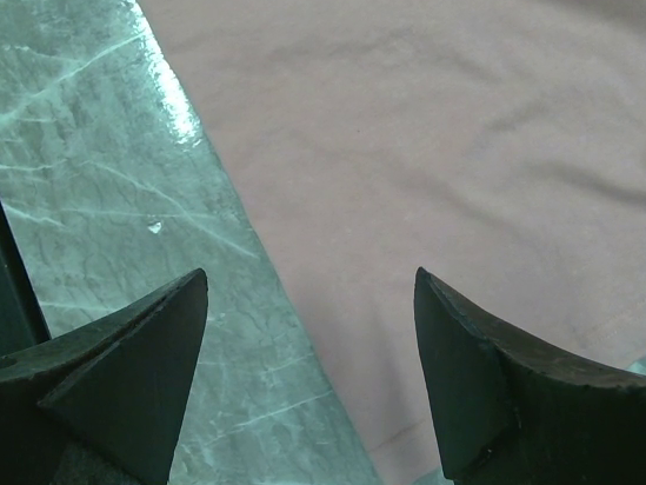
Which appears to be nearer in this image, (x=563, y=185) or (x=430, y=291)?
(x=430, y=291)

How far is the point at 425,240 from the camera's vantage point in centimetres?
23.8

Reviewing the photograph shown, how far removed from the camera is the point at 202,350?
24.7 cm

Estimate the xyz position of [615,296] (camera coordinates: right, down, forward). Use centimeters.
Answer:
(15.3, 2.8, 24.1)

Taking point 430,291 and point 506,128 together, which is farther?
point 506,128

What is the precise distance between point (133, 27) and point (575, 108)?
0.226 m

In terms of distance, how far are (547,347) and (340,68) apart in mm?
179

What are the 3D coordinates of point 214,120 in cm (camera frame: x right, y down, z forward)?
(-5.4, -6.1, 23.0)

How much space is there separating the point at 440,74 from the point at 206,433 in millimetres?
224

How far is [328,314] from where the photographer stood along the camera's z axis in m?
0.243

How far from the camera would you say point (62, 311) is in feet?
0.802

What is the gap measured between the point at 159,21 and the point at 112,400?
201mm

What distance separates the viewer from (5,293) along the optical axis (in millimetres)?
242

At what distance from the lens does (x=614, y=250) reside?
0.781ft

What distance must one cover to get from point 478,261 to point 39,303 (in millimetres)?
231

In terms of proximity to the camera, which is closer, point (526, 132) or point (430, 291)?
point (430, 291)

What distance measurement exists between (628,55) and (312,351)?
220mm

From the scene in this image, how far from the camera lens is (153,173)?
9.24 inches

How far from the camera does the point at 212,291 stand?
9.55 inches

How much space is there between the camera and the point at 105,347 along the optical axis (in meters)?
0.086

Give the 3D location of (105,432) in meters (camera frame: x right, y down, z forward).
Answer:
(-0.039, 0.034, 0.083)
